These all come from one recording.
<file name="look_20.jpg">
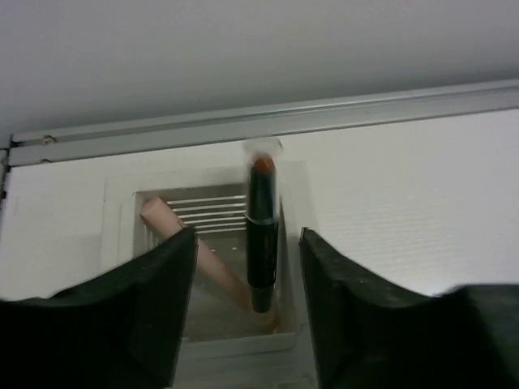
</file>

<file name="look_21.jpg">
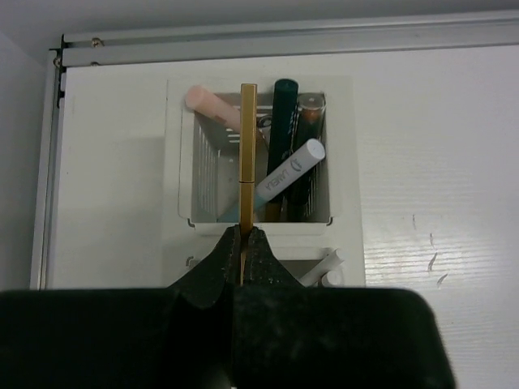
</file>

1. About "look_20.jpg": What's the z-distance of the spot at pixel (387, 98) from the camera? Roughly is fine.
359 mm.
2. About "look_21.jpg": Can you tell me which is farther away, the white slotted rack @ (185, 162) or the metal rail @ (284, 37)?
The metal rail.
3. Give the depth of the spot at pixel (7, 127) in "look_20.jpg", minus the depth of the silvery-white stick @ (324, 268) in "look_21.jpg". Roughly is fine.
187 mm.
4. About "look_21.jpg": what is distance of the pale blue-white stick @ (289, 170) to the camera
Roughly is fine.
183 mm.
